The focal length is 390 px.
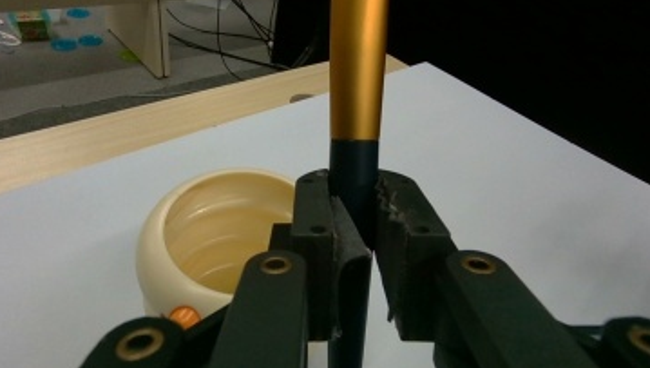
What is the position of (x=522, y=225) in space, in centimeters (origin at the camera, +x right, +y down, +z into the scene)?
(19.8, 4.2, 39.5)

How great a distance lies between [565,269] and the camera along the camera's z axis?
0.36 meters

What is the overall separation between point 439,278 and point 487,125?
0.51 m

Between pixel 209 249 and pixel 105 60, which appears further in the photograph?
pixel 105 60

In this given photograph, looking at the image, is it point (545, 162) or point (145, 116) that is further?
point (545, 162)

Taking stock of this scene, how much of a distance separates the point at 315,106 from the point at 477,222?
0.23 metres

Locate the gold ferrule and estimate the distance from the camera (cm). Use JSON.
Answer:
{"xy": [357, 48], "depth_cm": 8.6}

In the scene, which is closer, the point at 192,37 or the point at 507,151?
the point at 507,151

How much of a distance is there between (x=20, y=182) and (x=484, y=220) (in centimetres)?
42.3

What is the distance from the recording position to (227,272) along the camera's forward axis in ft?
0.86

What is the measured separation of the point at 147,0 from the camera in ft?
5.06

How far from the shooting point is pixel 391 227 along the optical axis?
0.281ft

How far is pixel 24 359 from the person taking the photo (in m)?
0.22

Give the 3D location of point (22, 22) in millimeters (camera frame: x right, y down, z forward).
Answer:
(-1365, -728, 1730)

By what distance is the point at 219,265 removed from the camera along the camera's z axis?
26.0 centimetres

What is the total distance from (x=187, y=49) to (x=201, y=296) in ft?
6.81

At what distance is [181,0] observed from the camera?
236.0cm

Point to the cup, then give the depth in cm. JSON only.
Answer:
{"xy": [209, 231], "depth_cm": 23.9}

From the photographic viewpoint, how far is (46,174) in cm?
34.3
